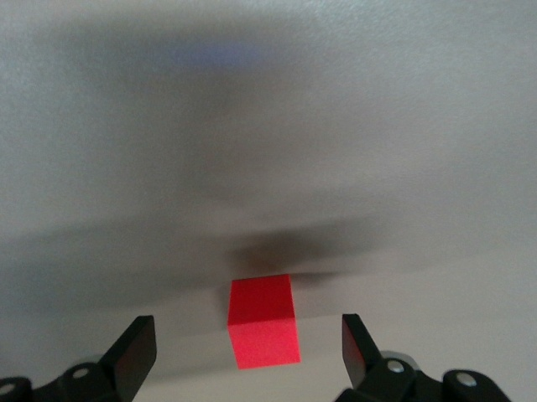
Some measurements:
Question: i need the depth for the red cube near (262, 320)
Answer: Estimated at 16.8cm.

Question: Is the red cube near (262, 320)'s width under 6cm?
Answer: Yes

